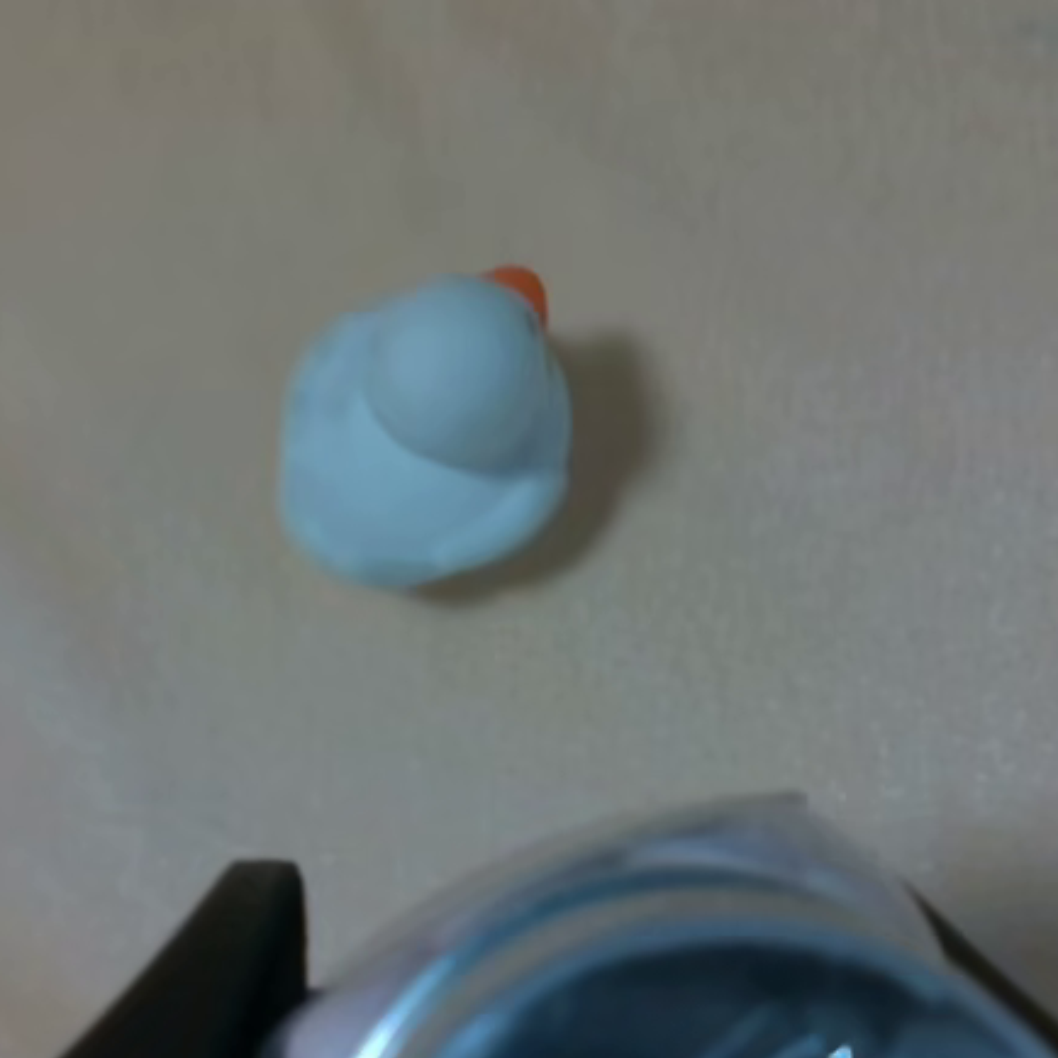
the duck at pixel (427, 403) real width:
48 mm
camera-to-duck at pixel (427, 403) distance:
221 mm
